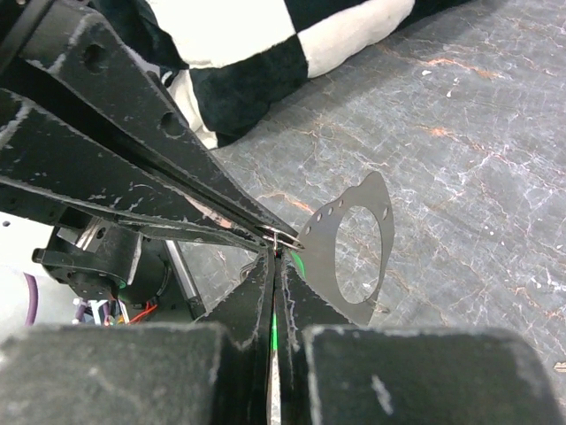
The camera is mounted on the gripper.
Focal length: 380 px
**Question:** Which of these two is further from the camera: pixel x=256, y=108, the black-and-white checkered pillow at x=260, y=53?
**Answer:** Pixel x=256, y=108

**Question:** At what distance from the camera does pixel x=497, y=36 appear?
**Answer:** ~18.9 inches

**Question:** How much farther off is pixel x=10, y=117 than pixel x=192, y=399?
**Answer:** ~2.4 inches

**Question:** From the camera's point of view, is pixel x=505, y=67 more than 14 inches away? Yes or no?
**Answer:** Yes

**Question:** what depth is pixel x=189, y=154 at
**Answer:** ~5.3 inches

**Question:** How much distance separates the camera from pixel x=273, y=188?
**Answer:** ~18.5 inches

